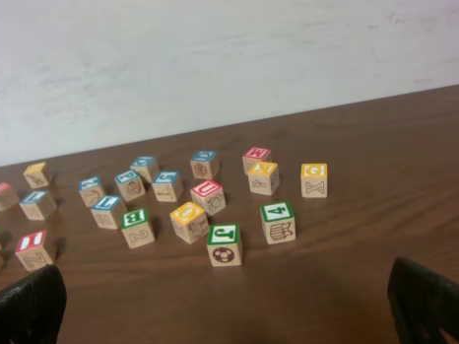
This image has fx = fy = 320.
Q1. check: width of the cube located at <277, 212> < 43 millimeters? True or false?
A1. true

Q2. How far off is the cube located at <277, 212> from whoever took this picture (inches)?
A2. approximately 13.0 inches

